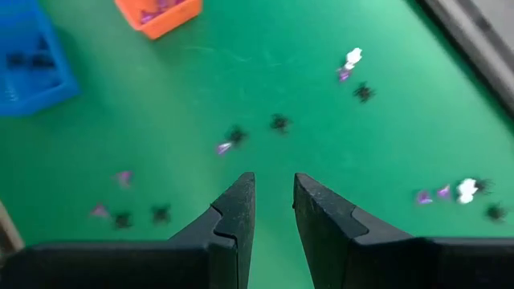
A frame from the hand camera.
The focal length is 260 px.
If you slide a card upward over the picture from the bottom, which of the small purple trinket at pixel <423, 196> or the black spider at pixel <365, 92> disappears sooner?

the small purple trinket

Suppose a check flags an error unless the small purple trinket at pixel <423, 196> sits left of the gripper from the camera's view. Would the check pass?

no

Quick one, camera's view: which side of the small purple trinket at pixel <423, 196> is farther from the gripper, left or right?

right

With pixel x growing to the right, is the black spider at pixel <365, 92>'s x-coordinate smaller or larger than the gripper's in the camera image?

larger

